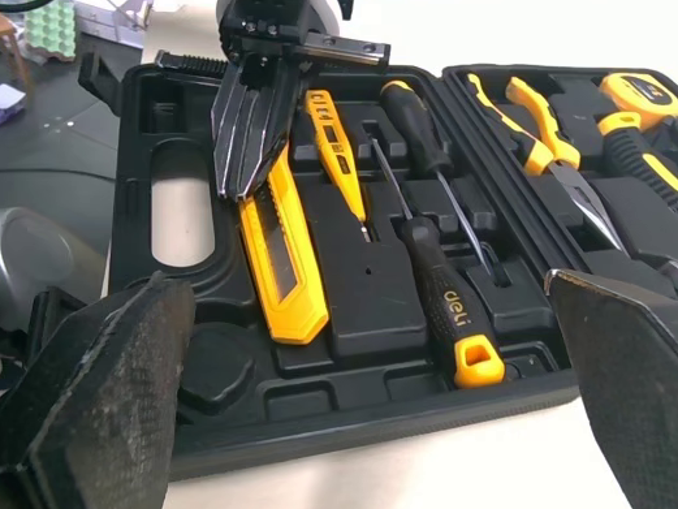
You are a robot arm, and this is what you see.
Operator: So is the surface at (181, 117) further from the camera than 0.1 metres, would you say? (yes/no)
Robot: Yes.
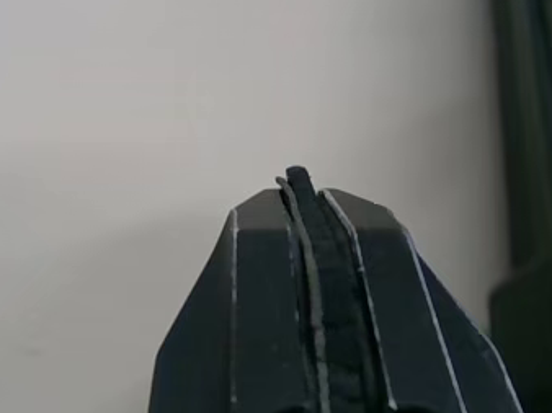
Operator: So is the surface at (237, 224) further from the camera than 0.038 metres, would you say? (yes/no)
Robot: Yes.
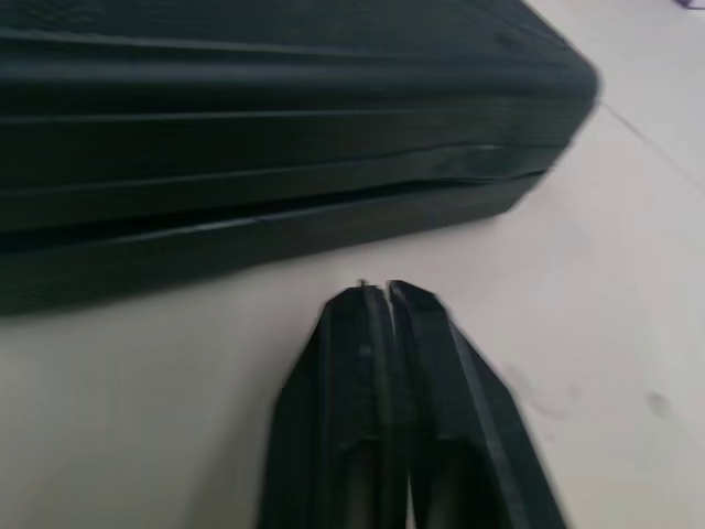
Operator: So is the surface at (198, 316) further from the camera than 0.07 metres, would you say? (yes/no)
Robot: Yes.
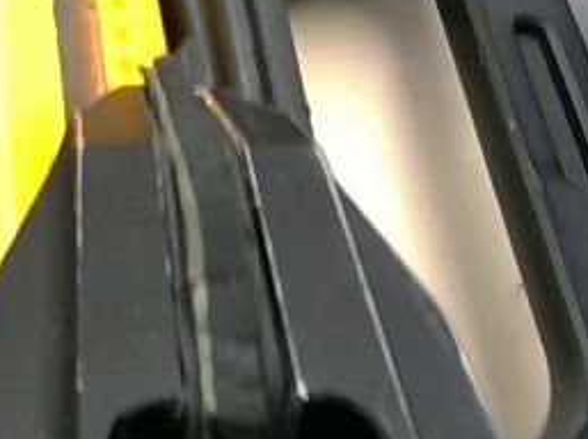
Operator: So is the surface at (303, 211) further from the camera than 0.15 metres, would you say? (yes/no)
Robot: No.
